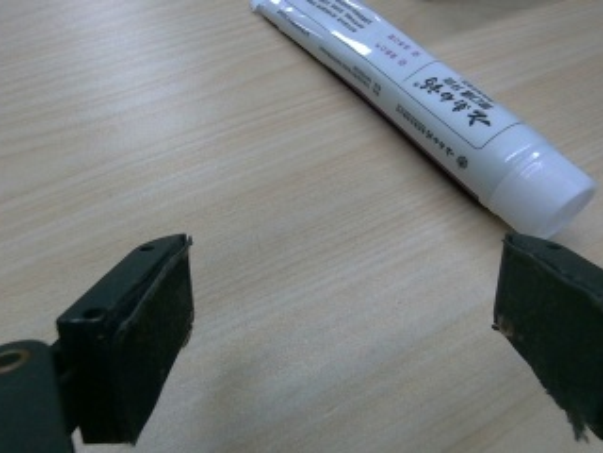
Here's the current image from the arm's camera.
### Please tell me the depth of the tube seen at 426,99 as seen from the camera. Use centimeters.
Approximately 15.4 cm.

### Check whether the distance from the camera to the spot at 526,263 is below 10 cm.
yes

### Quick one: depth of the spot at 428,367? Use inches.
Close to 4.7 in.

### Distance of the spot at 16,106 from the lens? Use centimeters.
18.9 cm, roughly.

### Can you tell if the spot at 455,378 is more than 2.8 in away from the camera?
yes

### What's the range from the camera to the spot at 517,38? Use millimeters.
Its depth is about 222 mm.

